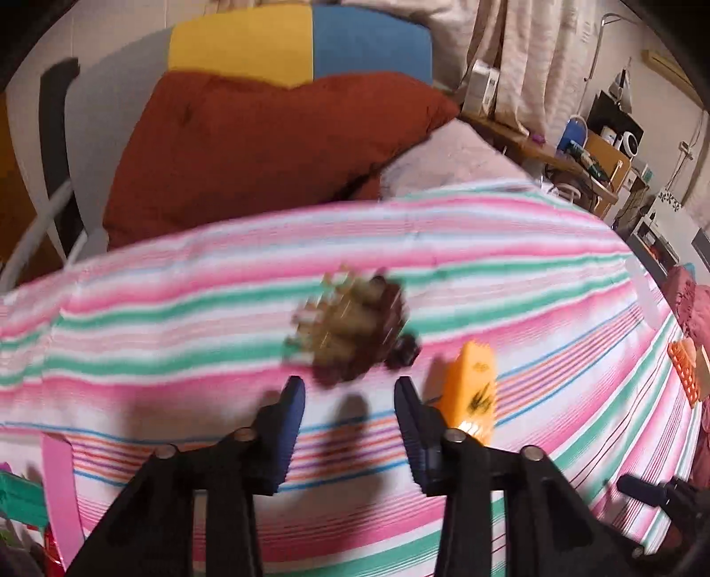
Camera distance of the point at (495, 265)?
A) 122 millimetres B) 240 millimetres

B

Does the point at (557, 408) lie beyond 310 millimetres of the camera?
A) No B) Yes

A

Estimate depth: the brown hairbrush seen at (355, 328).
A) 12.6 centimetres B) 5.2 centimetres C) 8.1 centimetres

A

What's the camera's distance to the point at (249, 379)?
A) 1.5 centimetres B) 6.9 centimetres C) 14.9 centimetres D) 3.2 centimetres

C

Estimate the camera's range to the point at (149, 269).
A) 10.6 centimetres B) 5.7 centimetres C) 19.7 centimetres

C

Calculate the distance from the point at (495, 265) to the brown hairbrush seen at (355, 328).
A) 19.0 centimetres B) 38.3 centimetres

A

